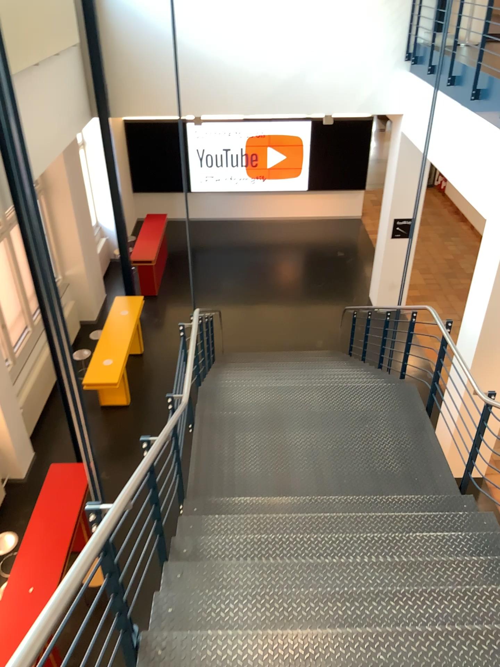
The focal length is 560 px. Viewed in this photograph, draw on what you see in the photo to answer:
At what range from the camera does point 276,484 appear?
4.33m

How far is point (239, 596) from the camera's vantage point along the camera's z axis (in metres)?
2.81

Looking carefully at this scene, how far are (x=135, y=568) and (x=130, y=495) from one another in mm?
774

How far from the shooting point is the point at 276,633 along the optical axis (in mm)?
2490

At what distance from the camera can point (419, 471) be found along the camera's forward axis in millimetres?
4504

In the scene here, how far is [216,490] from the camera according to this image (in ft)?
14.0

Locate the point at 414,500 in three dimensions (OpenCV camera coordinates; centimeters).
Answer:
(122, 128, 410)

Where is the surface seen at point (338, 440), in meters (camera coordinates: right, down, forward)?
(0.79, 1.01, 4.93)

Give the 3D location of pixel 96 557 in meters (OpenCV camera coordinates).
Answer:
(-0.52, 0.78, 1.88)

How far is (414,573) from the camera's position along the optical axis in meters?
3.02

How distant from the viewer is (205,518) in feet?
12.5

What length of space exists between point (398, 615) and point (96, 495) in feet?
5.19

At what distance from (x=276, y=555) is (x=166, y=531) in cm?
69

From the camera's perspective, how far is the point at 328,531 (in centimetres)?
360

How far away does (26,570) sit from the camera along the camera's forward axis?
155 centimetres
